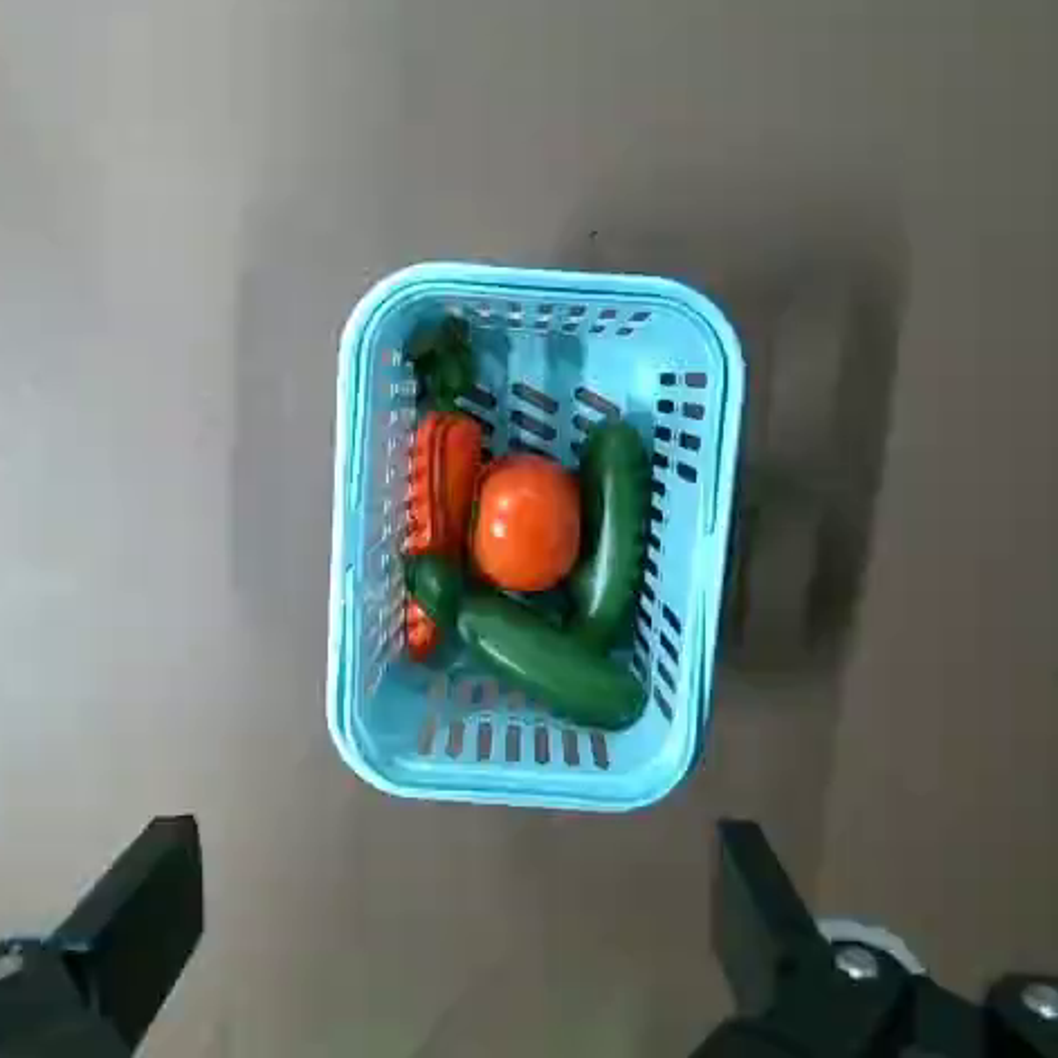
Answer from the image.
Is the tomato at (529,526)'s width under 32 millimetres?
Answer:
No
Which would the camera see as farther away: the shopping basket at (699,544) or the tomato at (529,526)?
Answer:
The tomato
